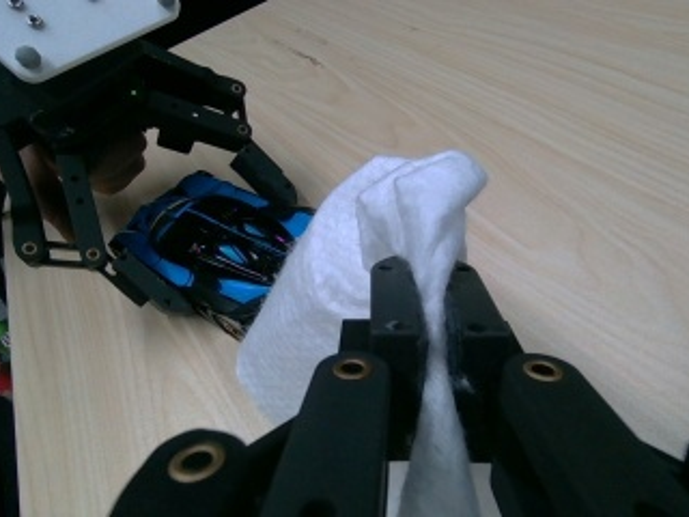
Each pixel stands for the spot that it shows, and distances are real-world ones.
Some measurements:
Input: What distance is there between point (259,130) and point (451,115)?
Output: About 0.137 m.
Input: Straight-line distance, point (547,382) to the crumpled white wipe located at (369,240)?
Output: About 0.062 m.
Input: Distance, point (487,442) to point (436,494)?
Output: About 0.012 m.
